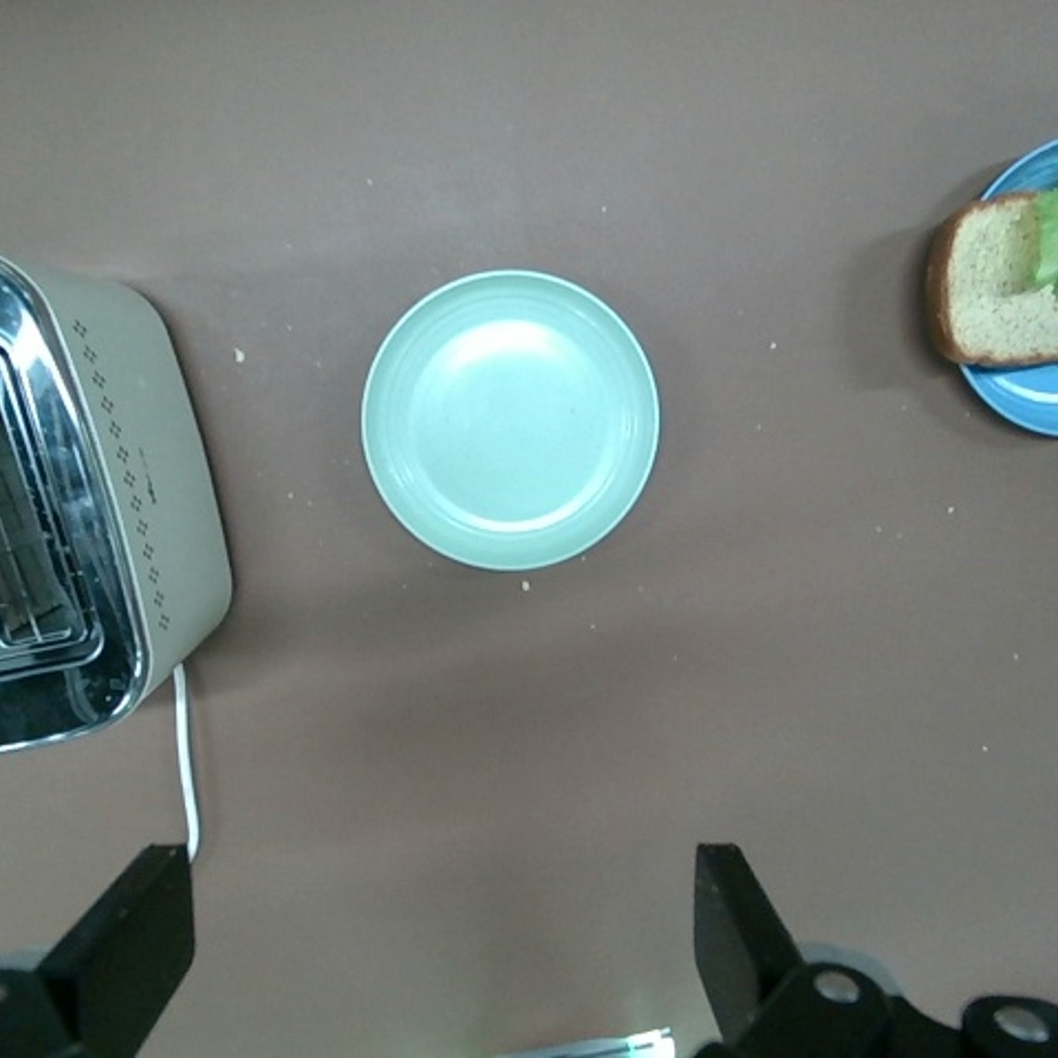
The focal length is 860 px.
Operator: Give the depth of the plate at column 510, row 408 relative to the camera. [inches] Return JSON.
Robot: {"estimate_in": 23.0}
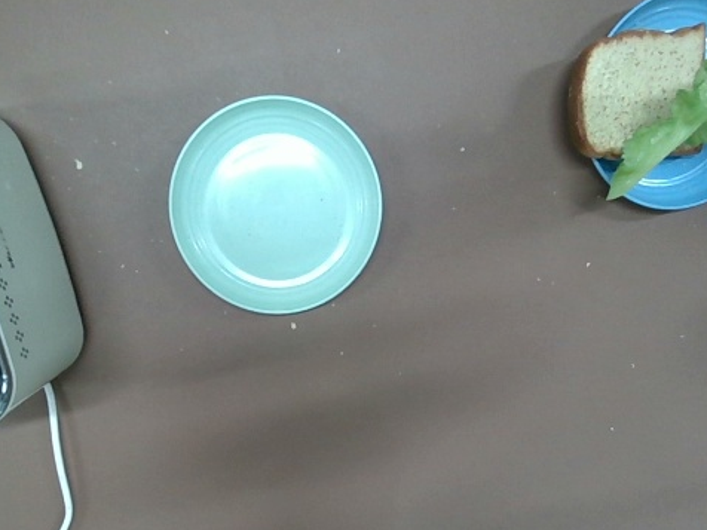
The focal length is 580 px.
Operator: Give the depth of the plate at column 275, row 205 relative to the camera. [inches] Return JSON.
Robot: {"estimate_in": 21.8}
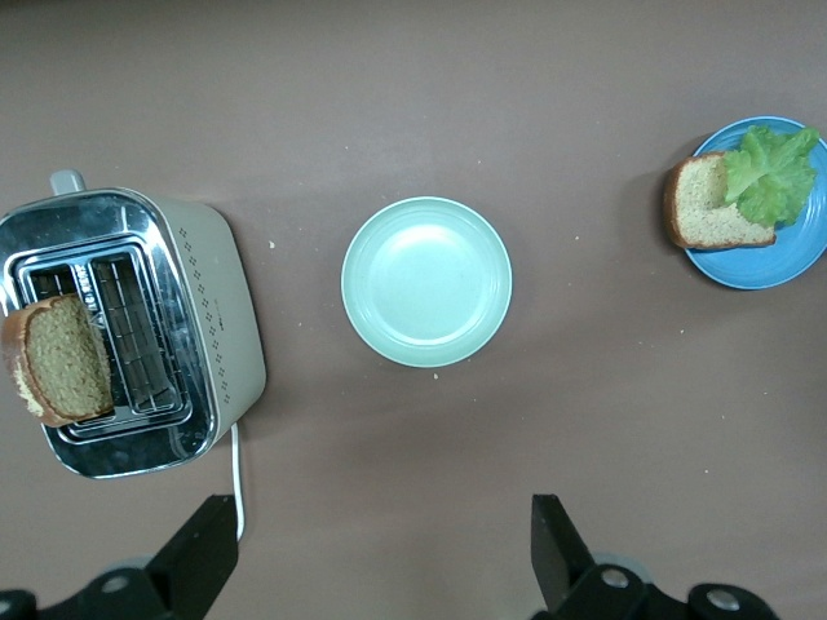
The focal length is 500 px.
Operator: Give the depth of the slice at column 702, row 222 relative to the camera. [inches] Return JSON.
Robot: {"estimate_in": 22.3}
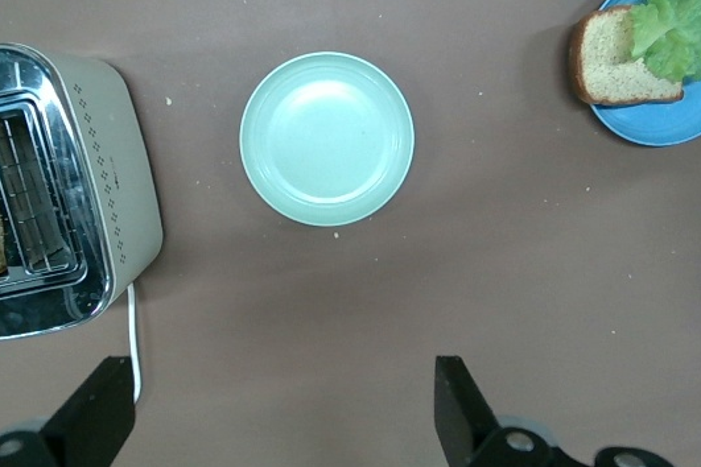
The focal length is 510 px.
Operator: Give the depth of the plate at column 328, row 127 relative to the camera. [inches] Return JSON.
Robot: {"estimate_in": 23.5}
